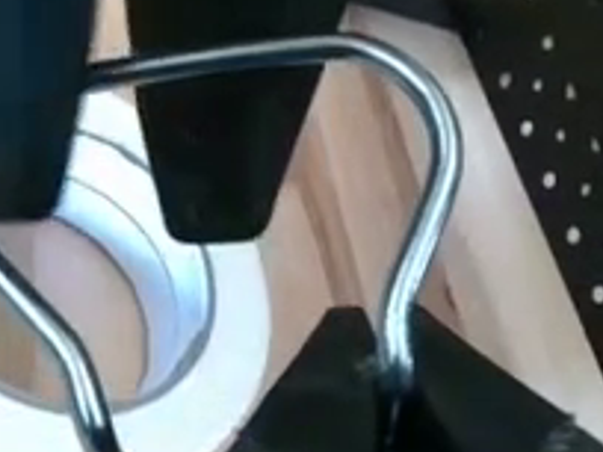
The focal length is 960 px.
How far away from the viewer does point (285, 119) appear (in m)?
0.10

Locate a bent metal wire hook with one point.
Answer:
(356,51)

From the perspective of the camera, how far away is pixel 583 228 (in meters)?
0.37

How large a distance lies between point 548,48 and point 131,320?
211 mm

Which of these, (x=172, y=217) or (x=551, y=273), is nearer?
(x=172, y=217)

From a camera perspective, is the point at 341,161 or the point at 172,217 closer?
the point at 172,217

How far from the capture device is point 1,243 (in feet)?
0.87

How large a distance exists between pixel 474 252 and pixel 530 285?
0.097 ft

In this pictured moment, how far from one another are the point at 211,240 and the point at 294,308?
0.21m

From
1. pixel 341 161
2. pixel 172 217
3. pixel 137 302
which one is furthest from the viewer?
pixel 341 161

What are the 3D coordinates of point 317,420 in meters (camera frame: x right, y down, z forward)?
(0.001, 0.015, 0.076)

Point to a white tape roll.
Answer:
[45, 364]

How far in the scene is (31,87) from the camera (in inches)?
3.07

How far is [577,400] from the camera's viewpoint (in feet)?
1.23

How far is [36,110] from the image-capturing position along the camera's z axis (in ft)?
0.26

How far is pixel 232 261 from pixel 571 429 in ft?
0.62

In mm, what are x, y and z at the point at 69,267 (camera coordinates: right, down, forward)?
(-67, 12, 274)

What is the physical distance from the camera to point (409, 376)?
88mm

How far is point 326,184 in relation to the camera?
0.36 m
